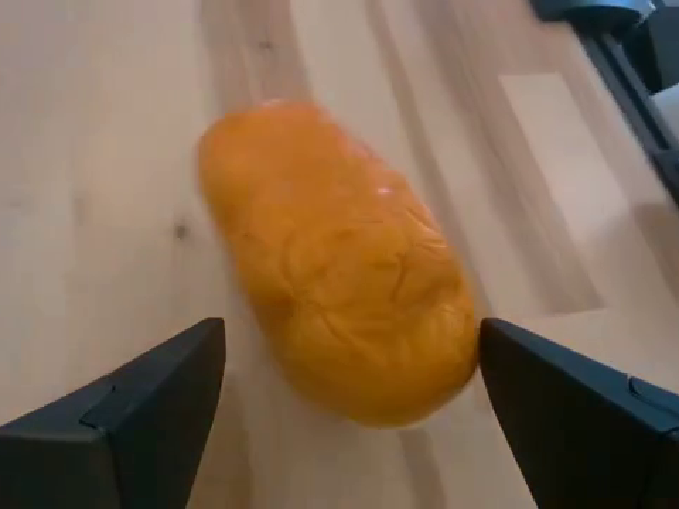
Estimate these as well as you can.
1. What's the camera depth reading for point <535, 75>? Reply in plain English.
From the lens, point <535, 75> is about 8.3 inches away.
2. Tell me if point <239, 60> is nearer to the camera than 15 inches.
yep
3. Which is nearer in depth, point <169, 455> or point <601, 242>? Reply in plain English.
Of the two, point <169, 455> and point <601, 242>, the one nearest the camera is point <169, 455>.
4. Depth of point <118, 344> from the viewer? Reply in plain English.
The camera sees point <118, 344> at a depth of 5.1 inches.
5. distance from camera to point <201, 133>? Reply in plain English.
Point <201, 133> appears at a camera distance of 6.5 inches.
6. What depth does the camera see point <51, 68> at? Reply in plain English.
Point <51, 68> lies at roughly 6.6 inches from the camera.
